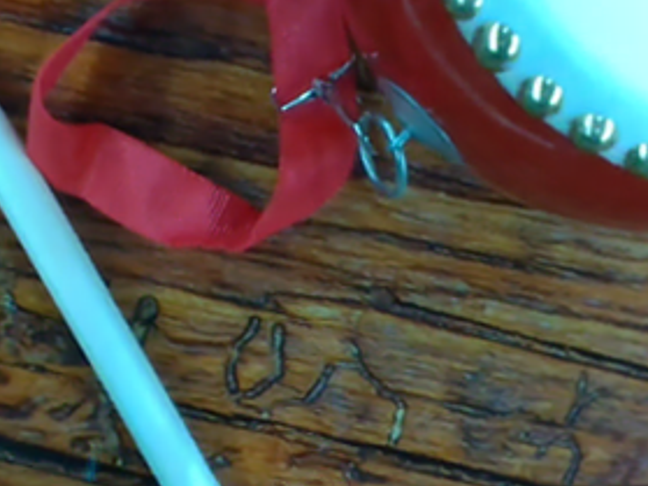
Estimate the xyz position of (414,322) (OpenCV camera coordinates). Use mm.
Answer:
(28, 25, 333)

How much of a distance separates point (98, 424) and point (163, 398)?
0.075 feet

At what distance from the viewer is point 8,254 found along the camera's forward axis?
1.039 ft

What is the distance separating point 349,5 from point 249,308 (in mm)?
102

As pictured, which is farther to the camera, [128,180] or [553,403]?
[553,403]

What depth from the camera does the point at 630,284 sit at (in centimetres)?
34.0

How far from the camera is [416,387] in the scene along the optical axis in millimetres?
333

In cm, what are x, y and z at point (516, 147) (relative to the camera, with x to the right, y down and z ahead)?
(4.4, -2.2, 24.6)

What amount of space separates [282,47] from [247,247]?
62mm

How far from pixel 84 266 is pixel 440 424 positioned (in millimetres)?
121

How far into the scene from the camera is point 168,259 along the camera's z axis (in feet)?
1.059

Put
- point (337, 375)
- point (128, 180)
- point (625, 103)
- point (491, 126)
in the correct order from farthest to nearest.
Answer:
point (337, 375), point (128, 180), point (491, 126), point (625, 103)

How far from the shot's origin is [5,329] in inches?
12.49

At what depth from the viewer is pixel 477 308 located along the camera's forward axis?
13.18 inches

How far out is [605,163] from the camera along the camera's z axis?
234 mm

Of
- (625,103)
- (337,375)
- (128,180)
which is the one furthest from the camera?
(337,375)

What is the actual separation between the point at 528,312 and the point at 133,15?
0.154m

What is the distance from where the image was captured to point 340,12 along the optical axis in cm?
31.0

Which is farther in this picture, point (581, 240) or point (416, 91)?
point (581, 240)

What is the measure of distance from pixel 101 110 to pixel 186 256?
5.2 centimetres

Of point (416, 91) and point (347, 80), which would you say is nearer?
point (416, 91)

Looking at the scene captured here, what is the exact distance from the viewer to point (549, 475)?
1.110ft

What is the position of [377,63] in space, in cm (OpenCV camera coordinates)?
(1.4, -4.6, 27.1)
